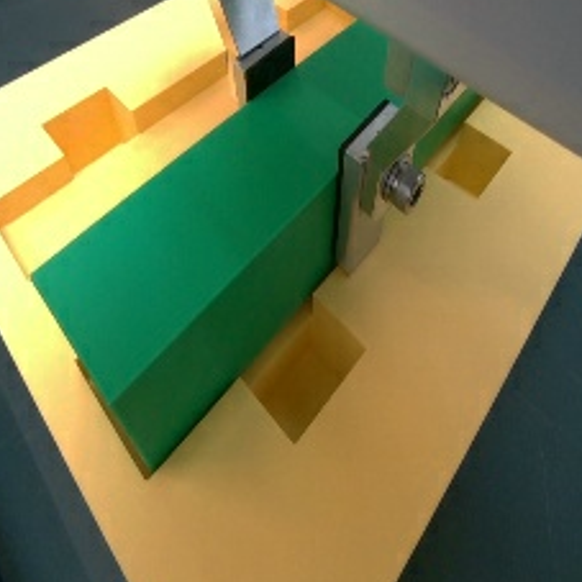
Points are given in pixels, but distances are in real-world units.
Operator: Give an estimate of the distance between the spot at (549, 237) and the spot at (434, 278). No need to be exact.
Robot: approx. 5 cm
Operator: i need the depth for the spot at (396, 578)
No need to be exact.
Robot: approx. 10 cm
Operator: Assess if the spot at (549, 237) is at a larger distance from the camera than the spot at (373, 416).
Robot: yes
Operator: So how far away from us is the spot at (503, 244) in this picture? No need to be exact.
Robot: approx. 15 cm
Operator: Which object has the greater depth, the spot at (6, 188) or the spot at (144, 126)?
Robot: the spot at (144, 126)
